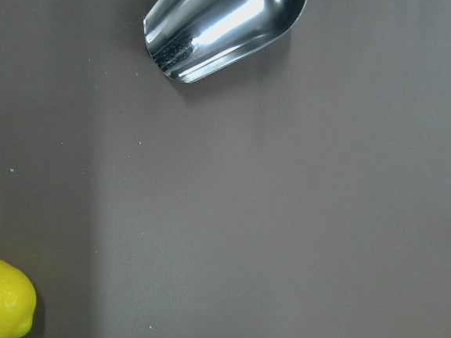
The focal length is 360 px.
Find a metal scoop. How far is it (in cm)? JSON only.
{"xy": [208, 22], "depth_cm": 31.3}
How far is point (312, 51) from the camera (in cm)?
34.6
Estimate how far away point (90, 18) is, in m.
0.326
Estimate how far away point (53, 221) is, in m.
0.340
